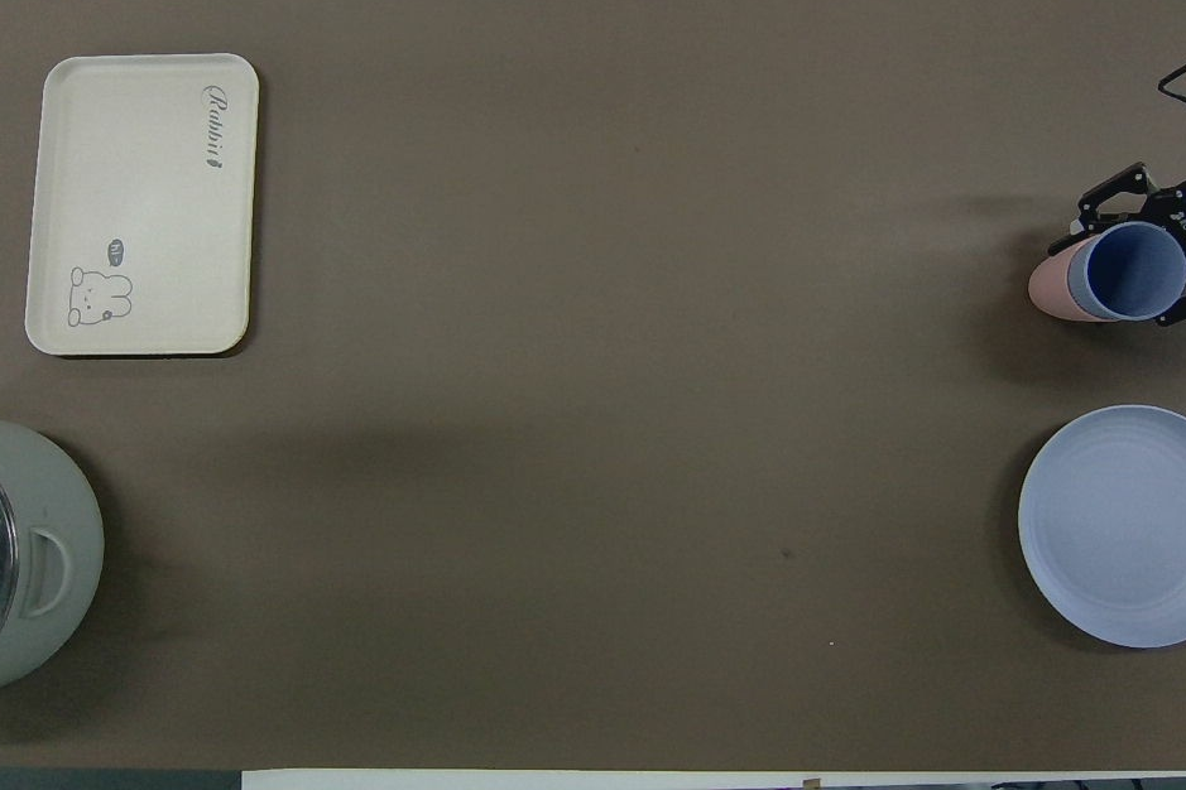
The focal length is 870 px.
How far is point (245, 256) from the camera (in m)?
0.851
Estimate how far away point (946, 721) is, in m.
0.816
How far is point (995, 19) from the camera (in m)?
0.892
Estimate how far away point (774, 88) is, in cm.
88.5
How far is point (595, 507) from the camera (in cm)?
84.3
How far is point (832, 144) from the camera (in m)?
0.881
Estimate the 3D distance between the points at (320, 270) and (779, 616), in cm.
56.7
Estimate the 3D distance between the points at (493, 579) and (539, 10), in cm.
57.5
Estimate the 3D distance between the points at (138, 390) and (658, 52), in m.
0.617
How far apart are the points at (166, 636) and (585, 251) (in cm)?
54.1
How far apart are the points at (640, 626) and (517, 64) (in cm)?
57.5
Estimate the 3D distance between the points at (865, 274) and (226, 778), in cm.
77.0
